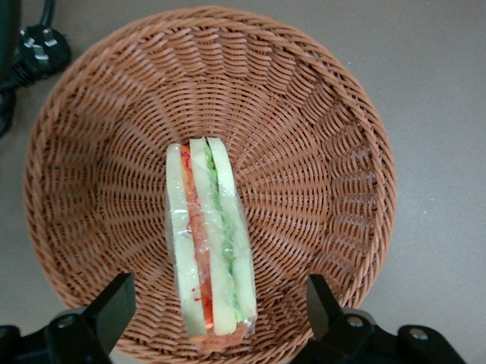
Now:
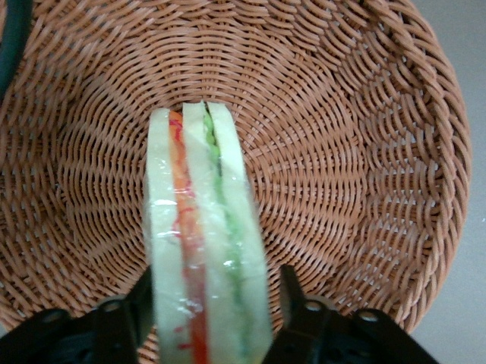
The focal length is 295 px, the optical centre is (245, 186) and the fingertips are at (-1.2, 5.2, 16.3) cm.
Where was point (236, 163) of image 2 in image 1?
[229, 182]
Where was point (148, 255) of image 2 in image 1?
[170, 248]
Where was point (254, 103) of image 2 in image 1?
[242, 135]
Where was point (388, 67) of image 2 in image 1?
[334, 106]
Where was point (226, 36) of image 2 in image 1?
[219, 87]
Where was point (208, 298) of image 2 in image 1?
[210, 271]
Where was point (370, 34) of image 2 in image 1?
[319, 85]
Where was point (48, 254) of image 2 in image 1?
[94, 256]
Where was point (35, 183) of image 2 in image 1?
[82, 202]
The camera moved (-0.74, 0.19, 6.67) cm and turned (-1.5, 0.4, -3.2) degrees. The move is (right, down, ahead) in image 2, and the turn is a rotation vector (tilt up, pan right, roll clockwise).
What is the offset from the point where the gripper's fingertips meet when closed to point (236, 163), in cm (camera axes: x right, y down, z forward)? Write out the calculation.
Same point in image 1: (229, 182)
Lens distortion: small
With the camera's turn undone = (229, 182) rotated by (1.5, -0.4, 3.2) degrees = (227, 173)
Disparity in y = 173 - 163 = 10 px
Pixels from centre = 173 - 186 = -13 px
Depth = (focal length * move down - pixels from centre * move ahead) / disparity = (295 * 0.19 - (-13) * 6.67) / 10 = (56.05 - (-86.71)) / 10 = 142.76 / 10 = 14.3 cm
Right of the camera = (x - centre x) * depth / focal length = (236 - 245) * 14.3 / 295 = -0.4 cm
Down from the camera = (y - centre y) * depth / focal length = (163 - 186) * 14.3 / 295 = -1.1 cm
Offset = (right, down, depth) - fingertips = (-0.4, -1.1, 14.3) - (-1.2, 5.2, 16.3) = (0.8, -6.3, -2.0) cm
Between the fingers? no
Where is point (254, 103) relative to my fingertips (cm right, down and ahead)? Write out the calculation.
Same point in image 1: (242, 135)
Lens distortion: small
With the camera's turn undone = (242, 135) rotated by (1.5, -0.4, 3.2) degrees = (243, 127)
Disparity in y = 127 - 103 = 24 px
Pixels from centre = 127 - 186 = -59 px
Depth = (focal length * move down - pixels from centre * move ahead) / disparity = (295 * 0.19 - (-59) * 6.67) / 24 = (56.05 - (-393.53)) / 24 = 449.58 / 24 = 18.7 cm
Right of the camera = (x - centre x) * depth / focal length = (254 - 245) * 18.7 / 295 = 0.6 cm
Down from the camera = (y - centre y) * depth / focal length = (103 - 186) * 18.7 / 295 = -5.3 cm
Offset = (right, down, depth) - fingertips = (0.6, -5.3, 18.7) - (-1.2, 5.2, 16.3) = (1.8, -10.5, 2.4) cm
Between the fingers? no
